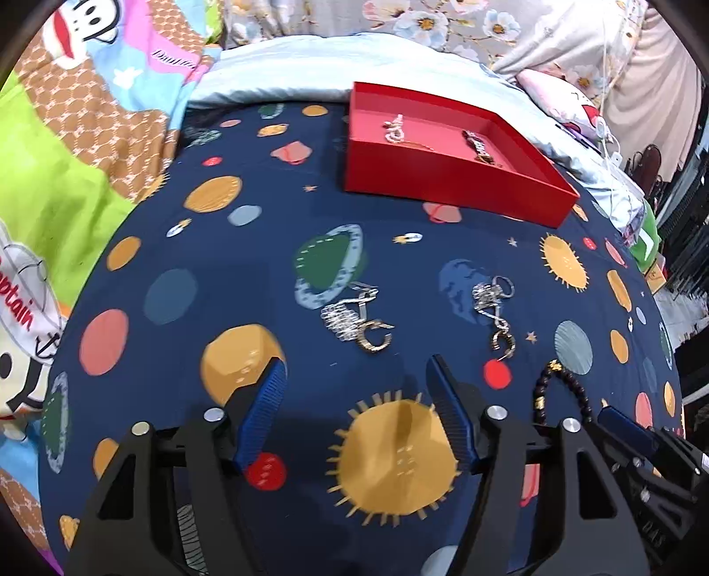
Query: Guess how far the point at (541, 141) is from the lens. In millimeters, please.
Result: Approximately 374 millimeters.
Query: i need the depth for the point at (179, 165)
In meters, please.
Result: Approximately 0.236 meters.
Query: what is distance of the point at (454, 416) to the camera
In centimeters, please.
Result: Approximately 8.0 centimeters.
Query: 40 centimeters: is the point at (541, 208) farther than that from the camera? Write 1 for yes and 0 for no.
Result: 0
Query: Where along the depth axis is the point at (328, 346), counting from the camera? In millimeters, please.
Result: Approximately 143 millimeters.
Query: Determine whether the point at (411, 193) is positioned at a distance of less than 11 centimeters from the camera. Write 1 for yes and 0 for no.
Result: 0
